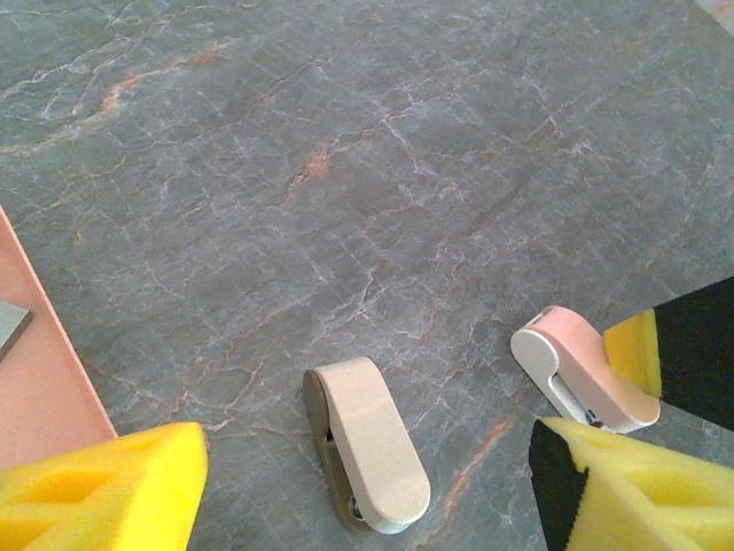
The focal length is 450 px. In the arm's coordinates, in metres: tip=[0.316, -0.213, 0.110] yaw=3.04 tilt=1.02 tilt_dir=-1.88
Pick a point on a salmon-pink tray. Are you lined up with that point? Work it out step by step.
Salmon-pink tray: pixel (40, 396)
Going straight down, the gripper lands at: (292, 489)
Gap right in the image ≈ -0.095 m
Gap up in the image ≈ 0.028 m
Image right, in the arm's axes = (cos(yaw), sin(yaw)) = (cos(3.04), sin(3.04)) = (-0.995, 0.101)
Image up, in the arm's axes = (-sin(yaw), cos(yaw)) = (-0.101, -0.995)
Move = gap right × image right + gap up × image up = -0.095 × (-0.995, 0.101) + 0.028 × (-0.101, -0.995) = (0.092, -0.037) m
New position = tip + move = (0.316, -0.213) + (0.092, -0.037) = (0.408, -0.250) m
Distance to move = √(0.092² + (-0.037)²) = 0.099 m
Lined up (within 0.02 m)? 0.099 ≥ 0.02, so no
